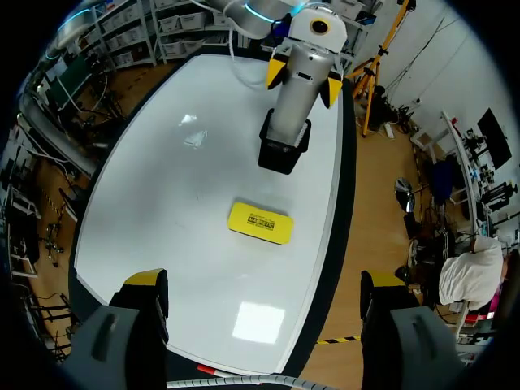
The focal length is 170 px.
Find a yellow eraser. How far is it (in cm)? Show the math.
Location: (248, 219)
Opposite edges: (230, 214), (291, 233)
Size in the image = sqrt((291 - 230)^2 + (233 - 214)^2) = 64 px
Actual size ≈ 10.9 cm
Depth = focal length * actual size / size in the image = 170 * 10.9 / 64 = 29.0 cm
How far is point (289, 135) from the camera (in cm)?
25.0
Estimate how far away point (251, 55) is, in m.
0.492
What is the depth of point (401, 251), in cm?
115.5
